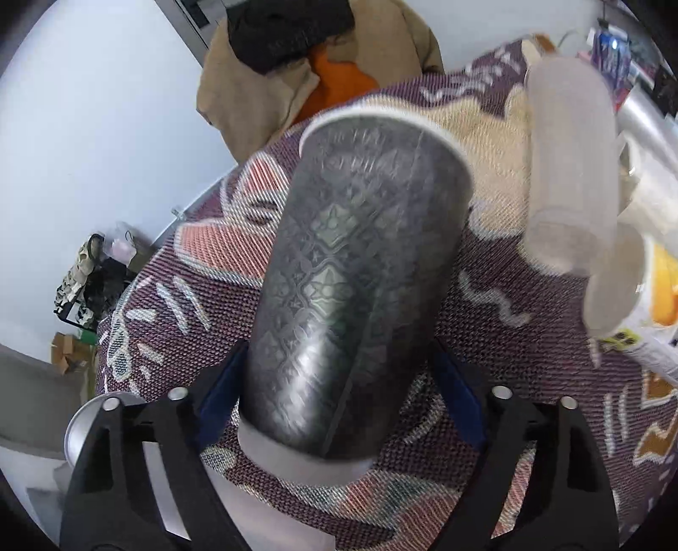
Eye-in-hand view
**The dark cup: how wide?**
Roughly 2.5in.

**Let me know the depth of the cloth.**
The cloth sits about 3.9in away.

